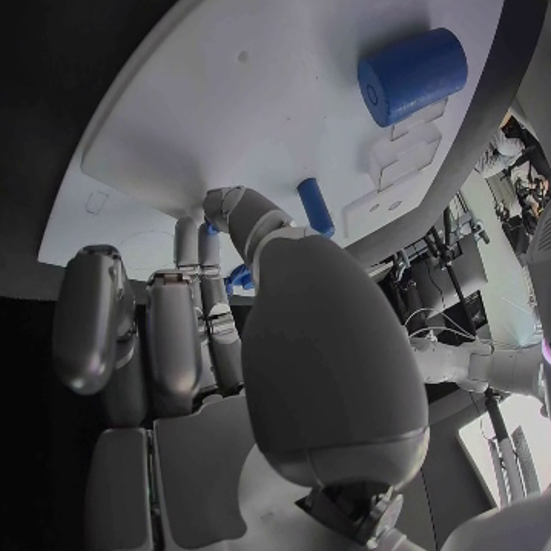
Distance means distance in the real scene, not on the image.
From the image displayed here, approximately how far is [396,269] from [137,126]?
65.46 inches

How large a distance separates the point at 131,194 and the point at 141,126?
3.7 cm

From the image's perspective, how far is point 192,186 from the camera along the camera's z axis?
0.113 m

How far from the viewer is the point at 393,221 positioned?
0.373 meters

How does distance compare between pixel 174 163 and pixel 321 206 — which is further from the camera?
pixel 321 206

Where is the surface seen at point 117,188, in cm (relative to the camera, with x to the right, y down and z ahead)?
(-8.2, -3.7, 8.4)

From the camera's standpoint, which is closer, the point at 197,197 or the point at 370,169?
the point at 197,197

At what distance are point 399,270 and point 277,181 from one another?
1.496 meters

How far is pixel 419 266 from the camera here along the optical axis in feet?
4.337

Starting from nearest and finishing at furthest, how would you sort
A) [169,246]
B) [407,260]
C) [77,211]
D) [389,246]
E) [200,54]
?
[200,54]
[77,211]
[169,246]
[389,246]
[407,260]

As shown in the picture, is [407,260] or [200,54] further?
[407,260]

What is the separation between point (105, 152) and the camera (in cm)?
6.6

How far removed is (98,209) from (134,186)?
3.9 cm

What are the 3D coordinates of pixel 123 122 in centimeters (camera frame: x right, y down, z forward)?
(-6.2, -5.2, 6.2)

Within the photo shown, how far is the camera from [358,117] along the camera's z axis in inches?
4.92

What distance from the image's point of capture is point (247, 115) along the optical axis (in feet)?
0.298

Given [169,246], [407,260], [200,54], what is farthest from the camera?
[407,260]

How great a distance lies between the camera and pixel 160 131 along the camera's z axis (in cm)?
7.4

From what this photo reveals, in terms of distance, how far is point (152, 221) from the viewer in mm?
133

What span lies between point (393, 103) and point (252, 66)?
0.228ft

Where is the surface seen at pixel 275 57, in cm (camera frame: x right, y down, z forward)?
(0.2, -7.7, 7.1)

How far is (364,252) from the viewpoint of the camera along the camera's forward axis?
0.495 m

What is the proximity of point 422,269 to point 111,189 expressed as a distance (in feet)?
5.556
